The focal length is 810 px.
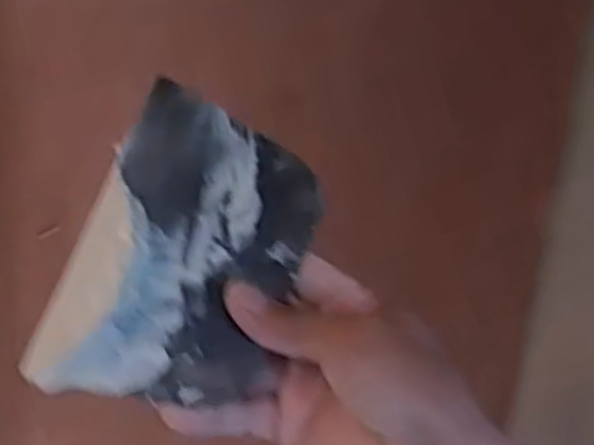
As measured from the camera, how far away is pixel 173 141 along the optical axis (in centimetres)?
38.0

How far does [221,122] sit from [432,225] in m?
0.335

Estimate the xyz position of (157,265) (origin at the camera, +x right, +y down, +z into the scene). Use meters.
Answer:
(-0.064, 0.020, 0.369)

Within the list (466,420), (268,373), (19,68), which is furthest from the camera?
(19,68)

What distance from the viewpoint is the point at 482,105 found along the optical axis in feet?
2.102

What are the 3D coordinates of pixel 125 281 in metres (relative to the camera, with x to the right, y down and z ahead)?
(-0.076, 0.026, 0.360)

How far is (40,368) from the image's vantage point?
35.2 centimetres

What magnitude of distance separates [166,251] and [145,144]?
0.166ft

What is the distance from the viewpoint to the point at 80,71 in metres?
0.624

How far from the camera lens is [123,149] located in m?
0.372

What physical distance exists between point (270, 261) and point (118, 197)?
77 millimetres

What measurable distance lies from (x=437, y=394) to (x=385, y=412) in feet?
0.078

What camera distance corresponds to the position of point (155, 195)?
1.227 feet

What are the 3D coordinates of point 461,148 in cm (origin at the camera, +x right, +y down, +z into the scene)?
(13.5, -6.1, 65.8)

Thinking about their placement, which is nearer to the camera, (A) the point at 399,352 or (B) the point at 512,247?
(A) the point at 399,352

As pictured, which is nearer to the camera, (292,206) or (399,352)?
(399,352)

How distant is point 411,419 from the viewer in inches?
13.55

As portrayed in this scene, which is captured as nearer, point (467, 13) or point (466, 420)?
point (466, 420)

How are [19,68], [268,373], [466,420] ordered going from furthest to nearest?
[19,68], [268,373], [466,420]

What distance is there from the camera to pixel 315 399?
15.42 inches

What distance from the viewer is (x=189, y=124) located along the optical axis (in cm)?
38.4

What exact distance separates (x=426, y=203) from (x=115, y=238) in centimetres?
37.3

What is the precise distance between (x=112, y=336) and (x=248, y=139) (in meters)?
0.111
